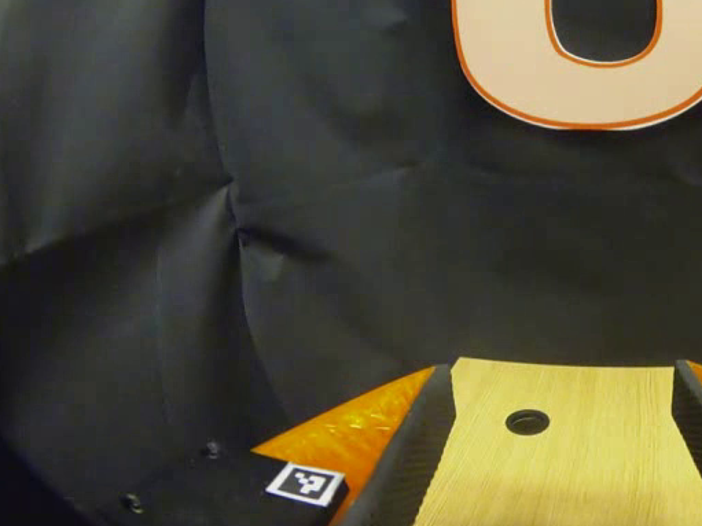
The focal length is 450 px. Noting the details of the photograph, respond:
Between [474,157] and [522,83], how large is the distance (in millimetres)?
110

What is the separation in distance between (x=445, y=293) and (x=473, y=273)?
54 millimetres

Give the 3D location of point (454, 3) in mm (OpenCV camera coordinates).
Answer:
(80, -298, 371)

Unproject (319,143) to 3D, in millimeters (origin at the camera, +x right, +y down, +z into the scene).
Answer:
(-40, -142, 469)

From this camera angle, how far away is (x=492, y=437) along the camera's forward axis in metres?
0.474

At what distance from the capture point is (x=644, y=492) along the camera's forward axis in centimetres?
31.5

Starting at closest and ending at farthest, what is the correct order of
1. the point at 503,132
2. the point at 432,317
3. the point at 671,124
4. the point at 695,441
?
1. the point at 695,441
2. the point at 671,124
3. the point at 503,132
4. the point at 432,317

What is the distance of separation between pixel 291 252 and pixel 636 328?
0.427 meters

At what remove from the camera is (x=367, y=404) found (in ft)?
0.455

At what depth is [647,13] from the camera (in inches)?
10.39

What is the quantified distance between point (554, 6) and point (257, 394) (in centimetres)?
59.0

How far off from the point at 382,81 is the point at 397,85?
0.060 feet

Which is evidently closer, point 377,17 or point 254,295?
point 377,17

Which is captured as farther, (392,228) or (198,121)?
(392,228)

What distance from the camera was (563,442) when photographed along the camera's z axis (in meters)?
0.427

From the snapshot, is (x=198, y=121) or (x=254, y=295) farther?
(x=254, y=295)

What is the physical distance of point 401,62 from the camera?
446 mm

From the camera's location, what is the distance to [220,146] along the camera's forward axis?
0.464 metres

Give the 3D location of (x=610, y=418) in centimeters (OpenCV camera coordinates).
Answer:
(27.8, 22.6, 43.2)

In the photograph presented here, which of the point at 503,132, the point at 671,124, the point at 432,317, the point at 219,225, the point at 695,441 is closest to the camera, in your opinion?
the point at 695,441

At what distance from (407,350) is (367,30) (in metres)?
0.449

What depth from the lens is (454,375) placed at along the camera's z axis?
60.9 centimetres

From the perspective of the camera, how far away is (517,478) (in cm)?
40.2
